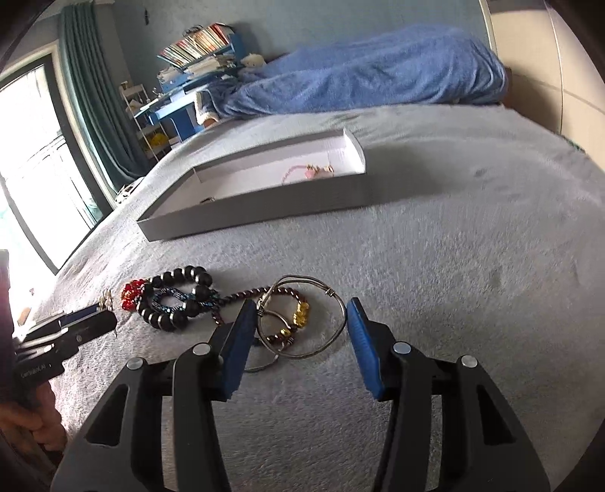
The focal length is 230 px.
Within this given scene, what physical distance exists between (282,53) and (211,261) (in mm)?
1788

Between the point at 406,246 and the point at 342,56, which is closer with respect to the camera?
the point at 406,246

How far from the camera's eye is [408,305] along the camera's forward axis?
0.13 m

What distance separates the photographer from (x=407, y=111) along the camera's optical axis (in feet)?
1.77

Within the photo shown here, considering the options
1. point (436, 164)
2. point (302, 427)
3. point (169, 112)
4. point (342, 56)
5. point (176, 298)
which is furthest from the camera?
point (169, 112)

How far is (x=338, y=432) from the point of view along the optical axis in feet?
0.29

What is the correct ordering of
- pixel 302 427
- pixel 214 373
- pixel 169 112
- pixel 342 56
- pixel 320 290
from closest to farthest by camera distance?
pixel 214 373 < pixel 302 427 < pixel 320 290 < pixel 342 56 < pixel 169 112

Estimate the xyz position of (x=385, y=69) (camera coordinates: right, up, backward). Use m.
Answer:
(0.343, 0.718, -0.680)

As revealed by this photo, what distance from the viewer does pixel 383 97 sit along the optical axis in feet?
2.28

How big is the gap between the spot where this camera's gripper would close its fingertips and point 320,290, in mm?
36

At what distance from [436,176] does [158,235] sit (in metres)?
0.36

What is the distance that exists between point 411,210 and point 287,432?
0.669 feet

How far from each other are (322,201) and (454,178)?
0.17m

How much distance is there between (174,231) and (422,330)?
0.913 feet

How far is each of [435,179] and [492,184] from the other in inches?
3.12

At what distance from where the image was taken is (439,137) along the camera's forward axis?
345 millimetres

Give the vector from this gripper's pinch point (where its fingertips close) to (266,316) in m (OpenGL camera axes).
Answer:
(-0.024, -0.011, -0.027)

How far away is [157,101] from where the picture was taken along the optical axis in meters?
1.16

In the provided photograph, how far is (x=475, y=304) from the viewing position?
4.60 inches

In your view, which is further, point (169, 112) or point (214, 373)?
point (169, 112)

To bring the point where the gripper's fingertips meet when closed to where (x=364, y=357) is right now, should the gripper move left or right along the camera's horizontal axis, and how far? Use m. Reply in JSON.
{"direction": "right", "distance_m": 0.025}

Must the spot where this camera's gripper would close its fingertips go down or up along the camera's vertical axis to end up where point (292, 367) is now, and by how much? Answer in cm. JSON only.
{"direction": "down", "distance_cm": 3.3}

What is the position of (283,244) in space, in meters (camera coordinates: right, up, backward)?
(-0.015, 0.003, -0.210)

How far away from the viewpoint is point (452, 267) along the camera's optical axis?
5.63 inches

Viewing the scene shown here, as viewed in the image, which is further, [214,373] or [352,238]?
[352,238]

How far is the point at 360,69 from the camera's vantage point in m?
0.70

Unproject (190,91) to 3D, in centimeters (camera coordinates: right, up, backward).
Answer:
(-73.3, 105.6, -117.3)
